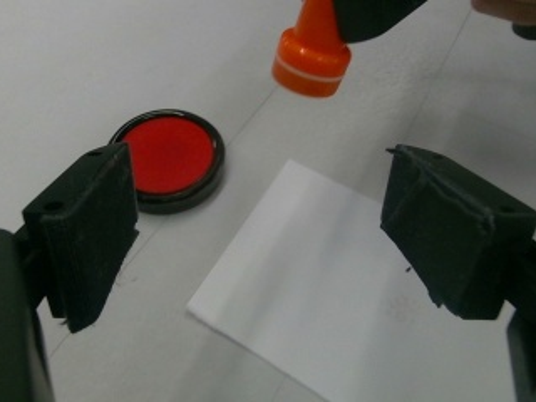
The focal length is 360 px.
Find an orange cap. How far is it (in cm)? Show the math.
Pixel: (314, 56)
Endpoints: (283, 33), (349, 61)
Apparent span = sqrt((349 - 283)**2 + (61 - 33)**2) = 72 px
Actual span ~ 2.4 cm
Depth = focal length * actual span / apparent span = 360 * 2.4 / 72 = 12.0 cm
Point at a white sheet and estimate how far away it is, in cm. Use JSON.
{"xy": [310, 293], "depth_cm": 17.8}
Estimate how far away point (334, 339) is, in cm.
16.7
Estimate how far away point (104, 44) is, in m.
0.28
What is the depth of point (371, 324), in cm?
17.1
